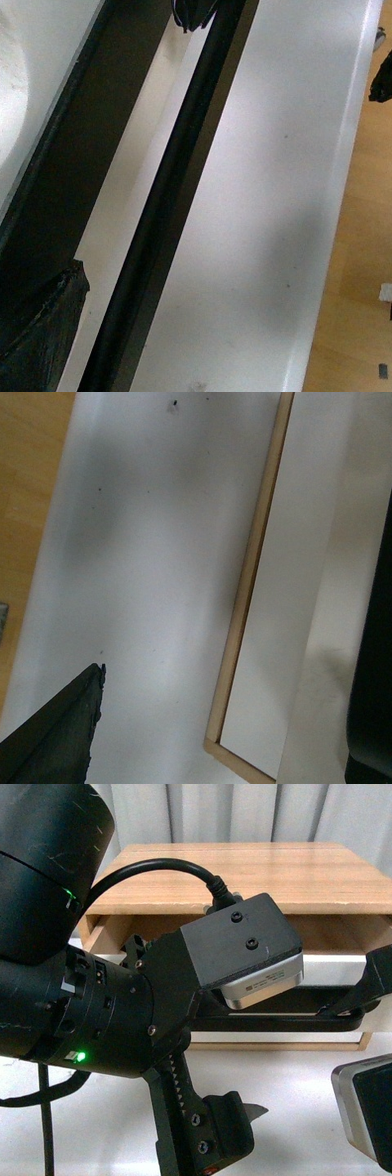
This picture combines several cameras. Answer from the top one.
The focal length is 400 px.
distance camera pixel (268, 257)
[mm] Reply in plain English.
The camera is separated from pixel (268, 257) by 245 millimetres.
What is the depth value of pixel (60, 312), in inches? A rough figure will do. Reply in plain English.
Pixel (60, 312) appears at a camera distance of 3 inches.
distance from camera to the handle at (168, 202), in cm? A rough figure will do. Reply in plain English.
In this image, the depth of the handle at (168, 202) is roughly 10 centimetres.
